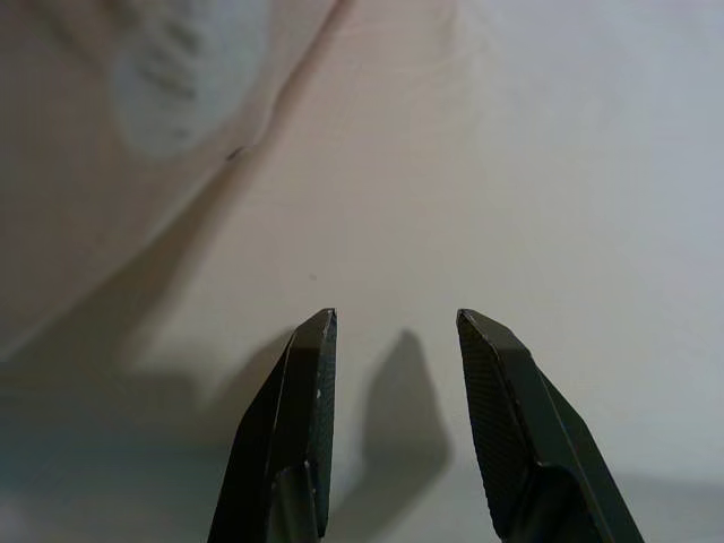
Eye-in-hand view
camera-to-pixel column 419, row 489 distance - 11.8 cm.
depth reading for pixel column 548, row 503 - 6.8 cm.
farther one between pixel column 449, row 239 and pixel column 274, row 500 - Pixel column 449, row 239.
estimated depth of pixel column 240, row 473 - 6.6 cm.
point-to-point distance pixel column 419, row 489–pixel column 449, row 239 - 7.6 cm.
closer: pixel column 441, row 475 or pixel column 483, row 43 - Pixel column 441, row 475.
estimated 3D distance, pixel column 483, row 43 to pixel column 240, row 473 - 20.7 cm.
